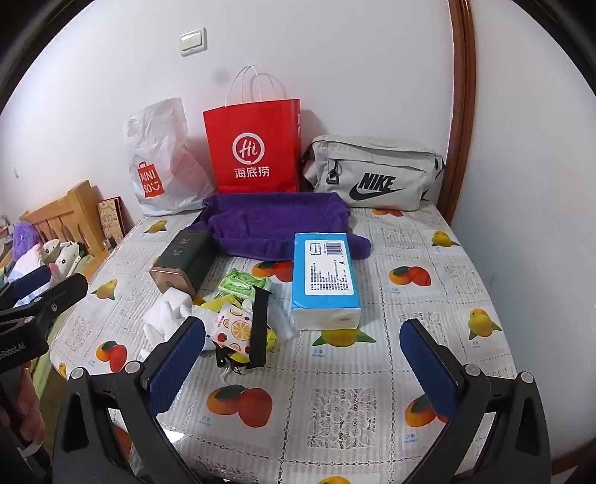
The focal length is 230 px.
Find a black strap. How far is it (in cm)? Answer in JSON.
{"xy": [259, 328], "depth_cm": 27.3}
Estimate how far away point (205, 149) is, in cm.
63.7
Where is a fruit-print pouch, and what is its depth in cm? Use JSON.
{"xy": [235, 328], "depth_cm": 25.5}
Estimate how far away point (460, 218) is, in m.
0.628
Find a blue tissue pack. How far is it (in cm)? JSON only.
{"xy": [324, 274], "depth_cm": 31.9}
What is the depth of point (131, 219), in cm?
80.6
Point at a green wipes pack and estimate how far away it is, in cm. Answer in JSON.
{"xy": [243, 283], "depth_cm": 34.0}
